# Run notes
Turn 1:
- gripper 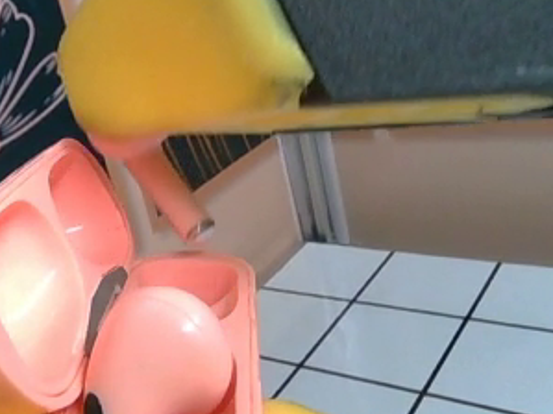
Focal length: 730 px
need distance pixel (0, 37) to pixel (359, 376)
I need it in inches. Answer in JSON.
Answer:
{"result_in": 14.5}
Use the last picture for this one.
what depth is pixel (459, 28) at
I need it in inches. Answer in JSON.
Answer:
{"result_in": 3.2}
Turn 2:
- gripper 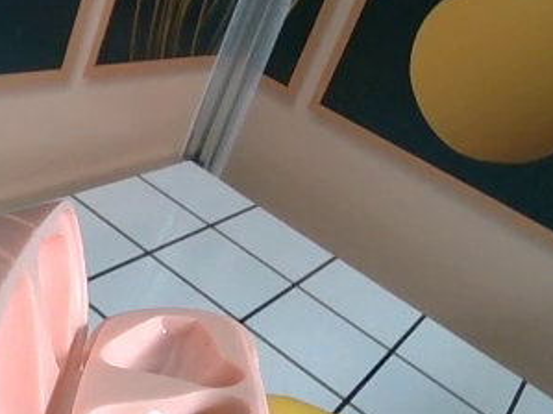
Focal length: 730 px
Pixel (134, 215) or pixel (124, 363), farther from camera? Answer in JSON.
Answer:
{"result": "pixel (134, 215)"}
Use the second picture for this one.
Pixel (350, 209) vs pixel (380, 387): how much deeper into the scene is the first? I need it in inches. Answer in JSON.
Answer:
{"result_in": 9.0}
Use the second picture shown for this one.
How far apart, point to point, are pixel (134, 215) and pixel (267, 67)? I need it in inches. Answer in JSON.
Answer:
{"result_in": 10.5}
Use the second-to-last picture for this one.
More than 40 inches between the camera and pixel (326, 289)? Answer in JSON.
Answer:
{"result": false}
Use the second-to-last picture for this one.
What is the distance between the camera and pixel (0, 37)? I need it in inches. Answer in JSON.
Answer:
{"result_in": 19.4}
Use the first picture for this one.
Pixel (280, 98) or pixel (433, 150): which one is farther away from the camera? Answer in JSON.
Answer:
{"result": "pixel (433, 150)"}
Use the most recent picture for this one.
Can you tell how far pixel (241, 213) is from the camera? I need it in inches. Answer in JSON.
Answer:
{"result_in": 29.9}
